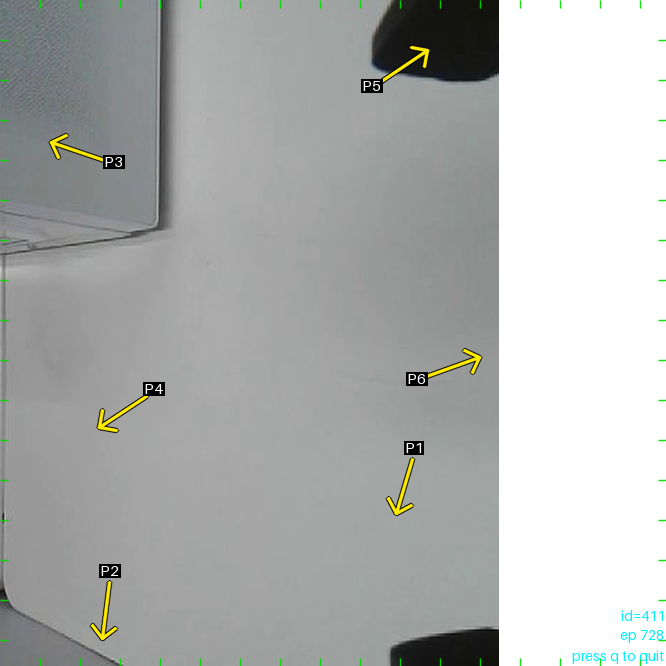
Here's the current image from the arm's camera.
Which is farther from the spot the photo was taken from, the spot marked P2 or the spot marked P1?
The spot marked P2

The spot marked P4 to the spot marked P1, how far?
11.4 inches

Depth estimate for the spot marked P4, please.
23.4 inches

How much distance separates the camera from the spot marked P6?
14.6 inches

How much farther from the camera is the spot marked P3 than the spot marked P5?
13.8 inches

